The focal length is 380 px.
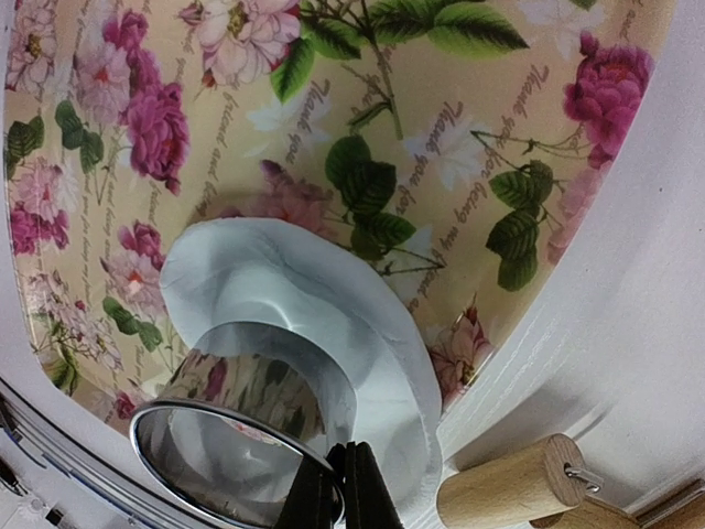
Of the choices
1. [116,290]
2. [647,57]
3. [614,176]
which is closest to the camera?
[647,57]

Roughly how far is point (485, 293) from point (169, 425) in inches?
4.15

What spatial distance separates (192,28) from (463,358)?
5.34 inches

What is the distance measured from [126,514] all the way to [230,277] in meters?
0.351

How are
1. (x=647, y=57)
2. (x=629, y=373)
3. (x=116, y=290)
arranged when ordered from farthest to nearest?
(x=116, y=290), (x=629, y=373), (x=647, y=57)

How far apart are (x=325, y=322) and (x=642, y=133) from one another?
0.362ft

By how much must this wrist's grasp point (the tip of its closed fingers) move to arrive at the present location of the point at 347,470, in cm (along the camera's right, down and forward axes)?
(-0.2, -0.4, -1.6)

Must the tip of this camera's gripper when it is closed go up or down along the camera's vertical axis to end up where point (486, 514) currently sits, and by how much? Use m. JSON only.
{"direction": "down", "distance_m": 0.047}

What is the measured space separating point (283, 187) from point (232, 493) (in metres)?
0.097

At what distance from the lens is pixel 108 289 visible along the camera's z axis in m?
0.152

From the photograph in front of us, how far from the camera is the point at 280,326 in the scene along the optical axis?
0.110 meters

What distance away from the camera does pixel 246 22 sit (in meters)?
0.092

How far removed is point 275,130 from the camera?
10.5 centimetres

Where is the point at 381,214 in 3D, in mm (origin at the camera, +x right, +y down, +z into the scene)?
(11, -15, 110)

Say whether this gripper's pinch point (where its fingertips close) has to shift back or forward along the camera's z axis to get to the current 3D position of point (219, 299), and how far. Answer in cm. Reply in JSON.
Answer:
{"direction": "forward", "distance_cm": 2.3}

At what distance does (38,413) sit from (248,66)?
37.5cm

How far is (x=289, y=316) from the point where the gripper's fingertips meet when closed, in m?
0.043

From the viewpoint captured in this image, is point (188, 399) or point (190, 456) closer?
point (188, 399)

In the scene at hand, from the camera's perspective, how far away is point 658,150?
0.082 metres

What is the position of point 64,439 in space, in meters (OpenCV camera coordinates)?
(-0.260, 0.162, 0.260)

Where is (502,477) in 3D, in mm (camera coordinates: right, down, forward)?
(60, 80, 120)

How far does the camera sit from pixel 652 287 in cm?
10.0

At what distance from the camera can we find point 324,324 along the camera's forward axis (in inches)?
4.29

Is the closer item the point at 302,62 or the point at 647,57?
the point at 647,57

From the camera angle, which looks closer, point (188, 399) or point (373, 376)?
point (188, 399)

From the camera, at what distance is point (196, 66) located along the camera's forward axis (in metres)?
0.101

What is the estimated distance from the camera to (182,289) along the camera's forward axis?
0.120 metres
